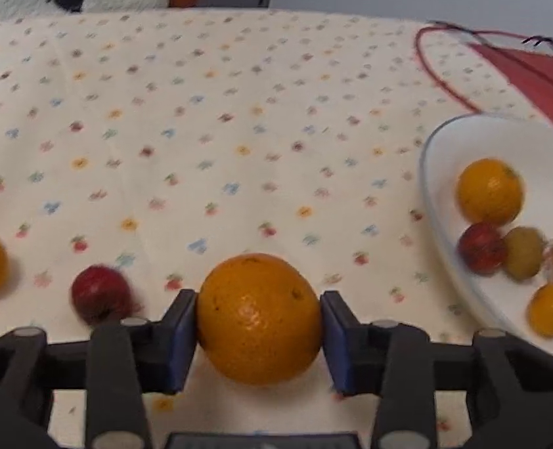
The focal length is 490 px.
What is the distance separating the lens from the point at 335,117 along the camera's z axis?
0.314 meters

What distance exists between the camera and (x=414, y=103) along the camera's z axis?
35.4 cm

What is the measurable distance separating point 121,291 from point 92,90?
16.2 centimetres

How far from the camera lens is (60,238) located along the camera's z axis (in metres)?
0.199

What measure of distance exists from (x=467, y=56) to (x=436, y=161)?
0.916 ft

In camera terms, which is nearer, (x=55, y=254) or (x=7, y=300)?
(x=7, y=300)

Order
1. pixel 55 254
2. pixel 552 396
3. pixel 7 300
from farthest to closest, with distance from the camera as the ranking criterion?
pixel 55 254 → pixel 7 300 → pixel 552 396

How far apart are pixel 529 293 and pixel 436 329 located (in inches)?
2.59

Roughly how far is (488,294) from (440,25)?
1.317ft

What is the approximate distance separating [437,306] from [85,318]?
15.5 centimetres

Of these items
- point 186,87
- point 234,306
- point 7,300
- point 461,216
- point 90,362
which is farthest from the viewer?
point 186,87

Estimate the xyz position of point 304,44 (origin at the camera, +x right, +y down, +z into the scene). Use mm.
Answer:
(24, -148, 385)

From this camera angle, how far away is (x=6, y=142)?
22.7cm

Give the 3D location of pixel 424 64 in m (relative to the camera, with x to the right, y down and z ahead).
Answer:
(0.136, -0.143, 0.414)

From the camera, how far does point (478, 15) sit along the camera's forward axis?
38.80 inches

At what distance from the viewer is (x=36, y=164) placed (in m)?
0.226

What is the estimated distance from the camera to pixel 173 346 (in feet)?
0.370

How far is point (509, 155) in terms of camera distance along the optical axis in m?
0.288

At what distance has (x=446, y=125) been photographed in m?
0.262

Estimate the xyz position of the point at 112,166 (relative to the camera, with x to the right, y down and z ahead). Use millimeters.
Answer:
(-83, -29, 237)

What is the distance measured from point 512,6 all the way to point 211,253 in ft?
3.265

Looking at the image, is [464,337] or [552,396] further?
[464,337]

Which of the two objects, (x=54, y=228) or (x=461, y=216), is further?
(x=461, y=216)
